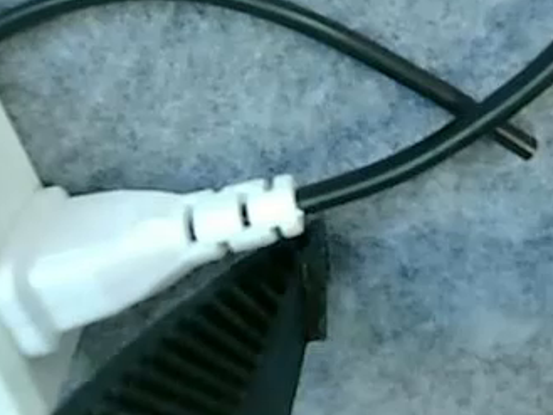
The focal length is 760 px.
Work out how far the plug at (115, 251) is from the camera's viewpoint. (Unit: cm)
11.3

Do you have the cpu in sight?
nope

